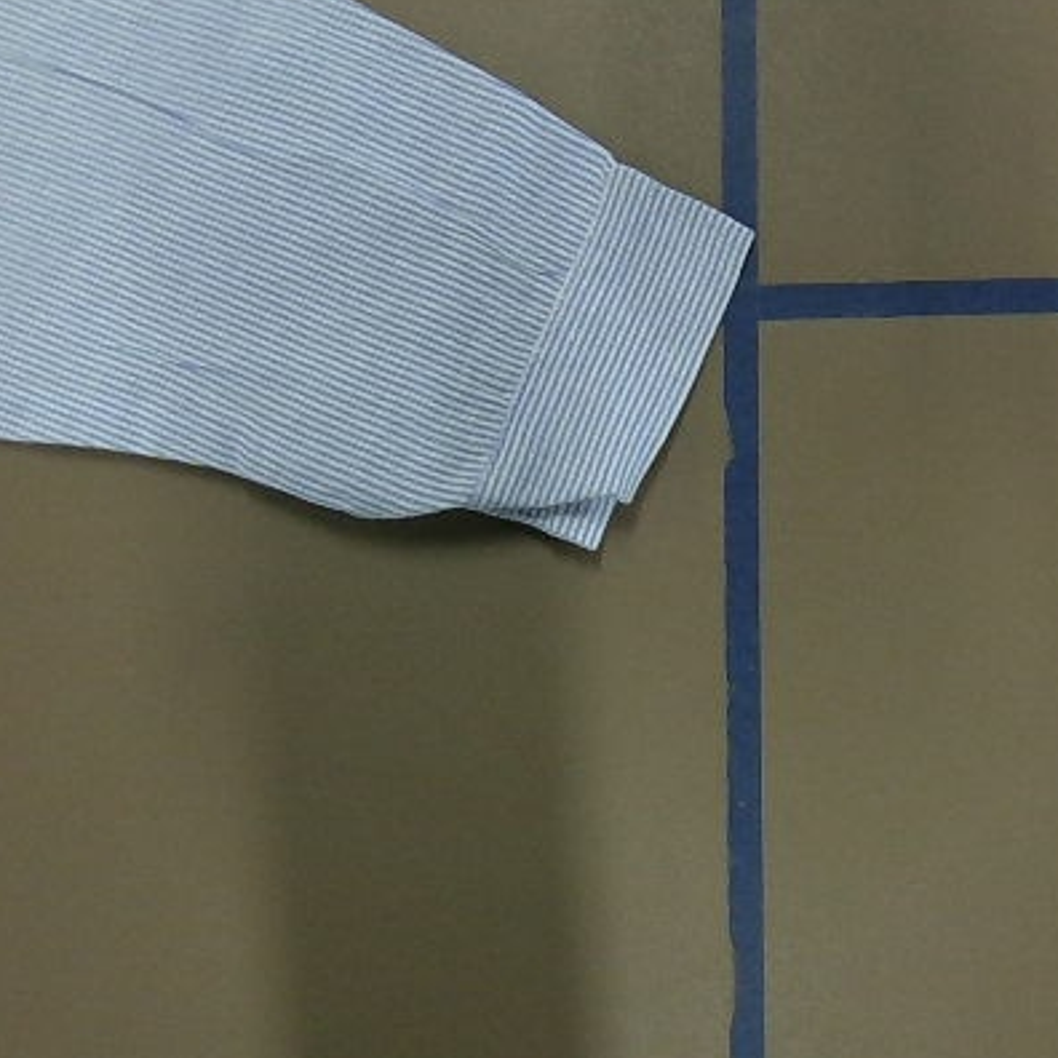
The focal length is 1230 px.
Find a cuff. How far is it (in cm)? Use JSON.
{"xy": [613, 370], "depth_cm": 34.4}
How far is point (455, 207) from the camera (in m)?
0.347
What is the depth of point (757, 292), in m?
0.349
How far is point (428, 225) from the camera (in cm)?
34.8
